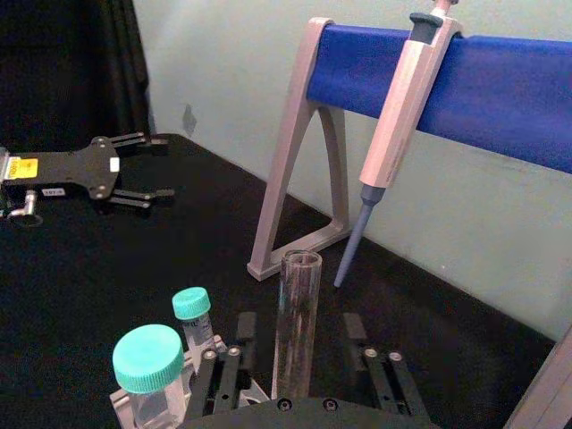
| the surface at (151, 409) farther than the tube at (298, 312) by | 43 millimeters |
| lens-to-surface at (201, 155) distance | 752 millimeters |
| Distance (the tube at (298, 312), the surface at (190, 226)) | 402 millimeters |
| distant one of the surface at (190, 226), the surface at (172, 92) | the surface at (172, 92) |
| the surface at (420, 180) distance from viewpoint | 416 millimeters |
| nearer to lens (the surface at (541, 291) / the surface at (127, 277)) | the surface at (541, 291) |
